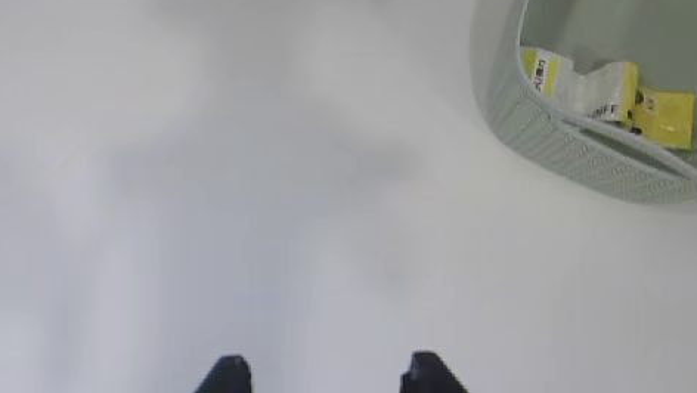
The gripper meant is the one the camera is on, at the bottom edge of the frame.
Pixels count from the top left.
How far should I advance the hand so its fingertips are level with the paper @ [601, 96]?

approximately 12.8 in

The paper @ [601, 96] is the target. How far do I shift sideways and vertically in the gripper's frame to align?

right by 6.8 in / down by 1.5 in

